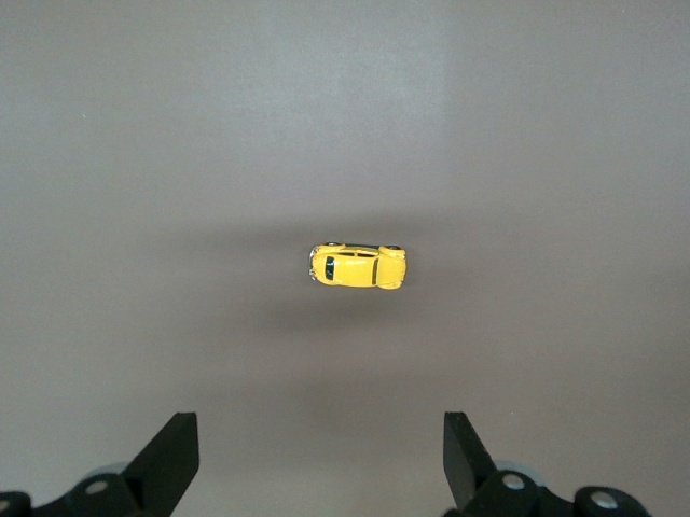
(1) Camera distance of point (479,371)? (Unit: m)
Solution: 0.528 meters
(2) Camera distance of point (38,399)? (Unit: m)
Solution: 0.516 meters
(3) Camera distance of point (266,446)? (Unit: m)
Solution: 0.546 meters
(4) Camera distance of point (333,22)? (Unit: m)
Solution: 0.422 meters
(5) Camera distance of point (316,91)? (Unit: m)
Solution: 0.439 meters
(6) Camera distance of point (370,49)? (Unit: m)
Solution: 0.430 meters
(7) Need depth of point (278,263) from the camera. (Unit: m)
Solution: 0.485 meters
